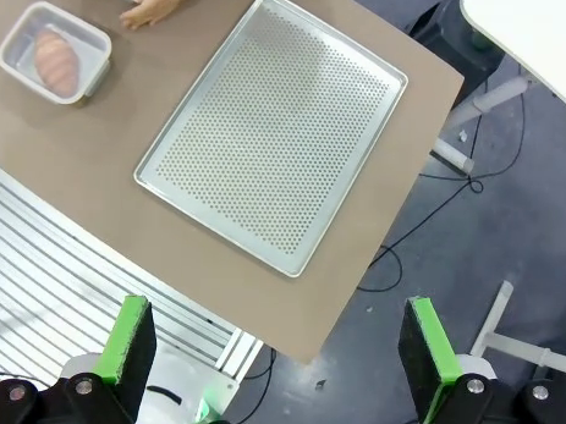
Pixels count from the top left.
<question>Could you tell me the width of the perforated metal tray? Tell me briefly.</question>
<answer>30.9 cm or so.</answer>
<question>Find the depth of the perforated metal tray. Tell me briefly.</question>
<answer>It's roughly 72.2 cm from the lens.</answer>
